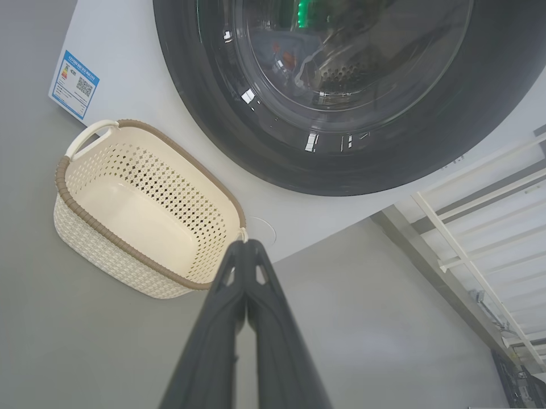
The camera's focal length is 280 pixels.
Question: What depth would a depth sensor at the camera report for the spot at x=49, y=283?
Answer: 357 millimetres.

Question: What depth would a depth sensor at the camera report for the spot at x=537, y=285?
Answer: 1639 millimetres.

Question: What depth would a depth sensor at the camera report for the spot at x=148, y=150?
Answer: 472 millimetres.

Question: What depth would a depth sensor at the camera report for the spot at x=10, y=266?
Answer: 332 millimetres.

